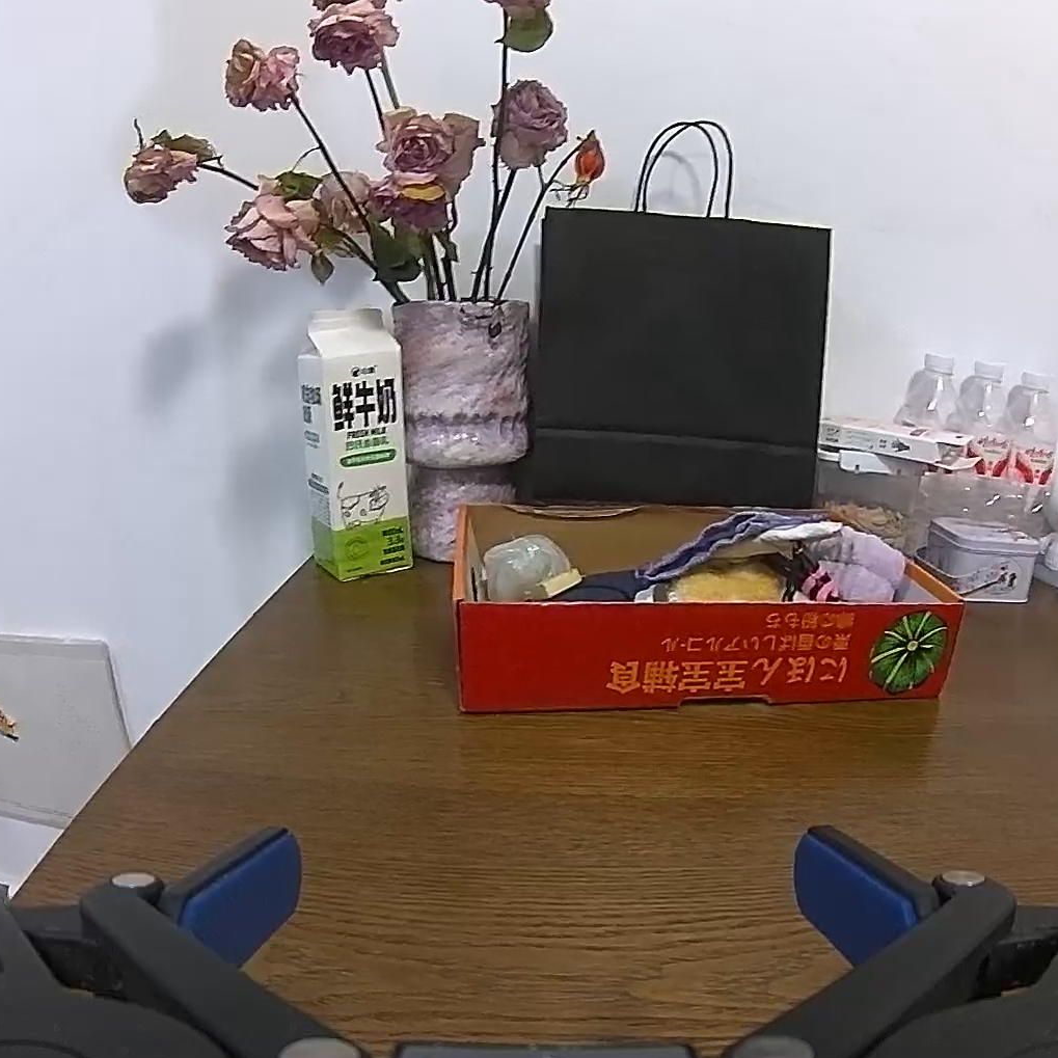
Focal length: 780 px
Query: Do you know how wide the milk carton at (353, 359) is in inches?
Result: 3.3 in.
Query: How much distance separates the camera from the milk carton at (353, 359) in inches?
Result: 23.3 in.
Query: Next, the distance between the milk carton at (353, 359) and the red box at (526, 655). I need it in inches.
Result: 12.6 in.
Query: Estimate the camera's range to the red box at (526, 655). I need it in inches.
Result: 17.2 in.
